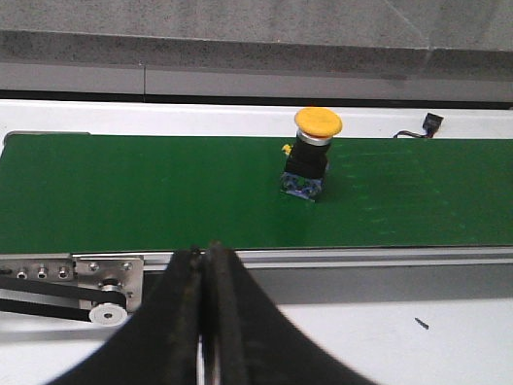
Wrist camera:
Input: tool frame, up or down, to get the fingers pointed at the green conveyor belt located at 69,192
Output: Shift down.
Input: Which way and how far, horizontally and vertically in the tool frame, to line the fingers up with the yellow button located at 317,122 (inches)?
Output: It's 3.9 in to the right and 1.1 in down in the gripper's frame.
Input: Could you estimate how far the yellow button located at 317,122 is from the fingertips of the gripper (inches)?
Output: I'd put it at 12.1 in.
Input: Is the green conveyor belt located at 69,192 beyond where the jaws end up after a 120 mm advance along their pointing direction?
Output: Yes
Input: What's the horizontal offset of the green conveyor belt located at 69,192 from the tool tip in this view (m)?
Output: 0.108 m to the left, roughly.
